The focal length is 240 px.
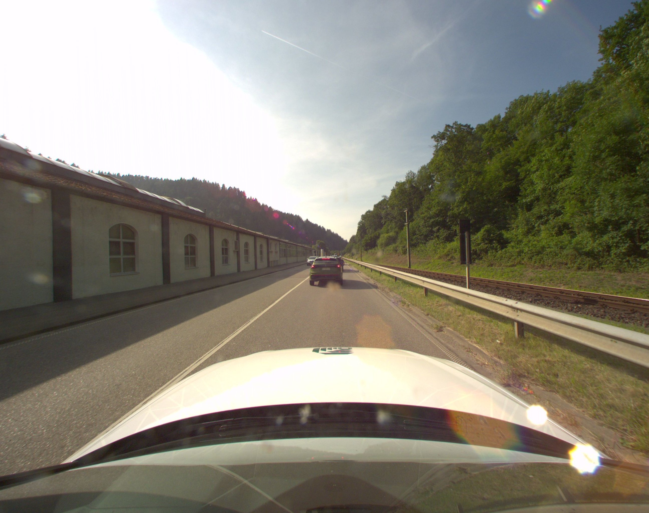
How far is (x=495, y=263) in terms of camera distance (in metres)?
23.3

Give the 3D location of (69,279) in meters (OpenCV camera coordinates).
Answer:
(-8.93, 0.84, 8.34)

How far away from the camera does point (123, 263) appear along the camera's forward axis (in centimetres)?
1085

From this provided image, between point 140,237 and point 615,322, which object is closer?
point 615,322

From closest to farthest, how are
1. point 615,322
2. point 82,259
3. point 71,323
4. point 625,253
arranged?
point 615,322 → point 71,323 → point 82,259 → point 625,253

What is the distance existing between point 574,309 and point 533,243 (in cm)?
2081

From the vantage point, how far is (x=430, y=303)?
6.79 m

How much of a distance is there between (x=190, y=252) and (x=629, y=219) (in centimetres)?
2576

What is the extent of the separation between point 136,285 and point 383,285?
38.0 feet

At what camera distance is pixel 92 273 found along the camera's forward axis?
9.29 m

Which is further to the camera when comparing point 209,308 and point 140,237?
point 140,237

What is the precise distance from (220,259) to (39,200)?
12168 millimetres

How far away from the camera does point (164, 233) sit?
13070 mm

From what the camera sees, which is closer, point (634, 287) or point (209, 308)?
point (209, 308)

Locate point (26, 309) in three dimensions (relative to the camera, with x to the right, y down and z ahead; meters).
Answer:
(-8.90, 1.59, 7.16)

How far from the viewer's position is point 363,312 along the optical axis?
258 inches

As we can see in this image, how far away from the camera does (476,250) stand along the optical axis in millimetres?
26985

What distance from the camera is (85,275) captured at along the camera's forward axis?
9028mm

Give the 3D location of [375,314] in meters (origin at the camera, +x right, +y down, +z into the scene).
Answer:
(1.21, 1.53, 6.37)

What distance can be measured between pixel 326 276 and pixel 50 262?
9697 millimetres

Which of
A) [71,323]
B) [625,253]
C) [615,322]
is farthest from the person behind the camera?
[625,253]

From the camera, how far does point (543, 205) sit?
83.9ft

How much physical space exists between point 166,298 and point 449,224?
133 ft
